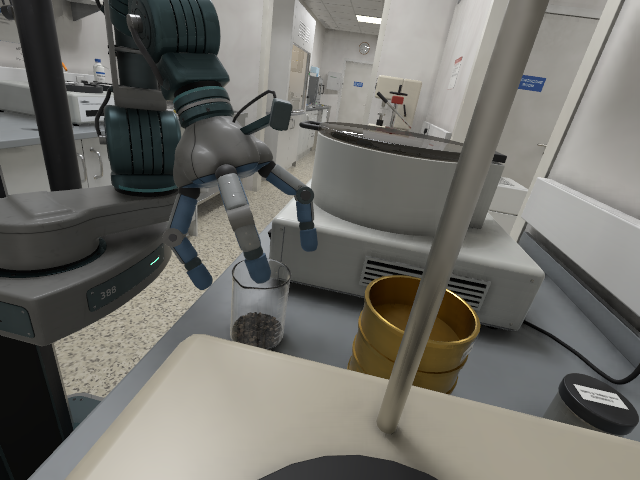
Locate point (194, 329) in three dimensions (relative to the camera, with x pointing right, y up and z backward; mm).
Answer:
(-162, -116, -422)

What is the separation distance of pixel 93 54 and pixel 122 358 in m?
2.043

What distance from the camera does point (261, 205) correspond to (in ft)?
11.591

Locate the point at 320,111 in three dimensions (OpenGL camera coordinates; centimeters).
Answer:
(1.1, 276.1, -700.3)

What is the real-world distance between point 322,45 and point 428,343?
10347 millimetres

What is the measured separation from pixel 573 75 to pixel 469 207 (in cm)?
390.9

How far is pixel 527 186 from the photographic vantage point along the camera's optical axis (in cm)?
339.1

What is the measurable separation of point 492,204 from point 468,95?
2.413ft

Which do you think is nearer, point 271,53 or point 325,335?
point 325,335

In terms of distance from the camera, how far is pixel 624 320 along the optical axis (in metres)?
0.520

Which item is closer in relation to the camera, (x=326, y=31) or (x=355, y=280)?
(x=355, y=280)

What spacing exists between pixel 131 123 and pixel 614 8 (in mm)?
999

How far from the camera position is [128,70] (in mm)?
516

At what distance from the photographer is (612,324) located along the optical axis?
1.742ft

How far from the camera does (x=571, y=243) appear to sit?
0.638m

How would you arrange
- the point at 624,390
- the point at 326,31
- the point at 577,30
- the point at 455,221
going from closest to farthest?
the point at 455,221
the point at 624,390
the point at 577,30
the point at 326,31

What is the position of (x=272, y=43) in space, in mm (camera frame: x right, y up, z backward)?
(-551, 2280, -3782)

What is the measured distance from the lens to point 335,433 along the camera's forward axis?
18.1cm

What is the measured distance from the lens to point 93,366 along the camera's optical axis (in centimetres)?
139.9

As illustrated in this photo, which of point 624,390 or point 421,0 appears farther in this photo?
point 421,0

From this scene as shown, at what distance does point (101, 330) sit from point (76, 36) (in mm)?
1856

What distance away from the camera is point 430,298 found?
147 millimetres

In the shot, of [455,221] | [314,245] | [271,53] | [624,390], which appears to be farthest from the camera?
[271,53]
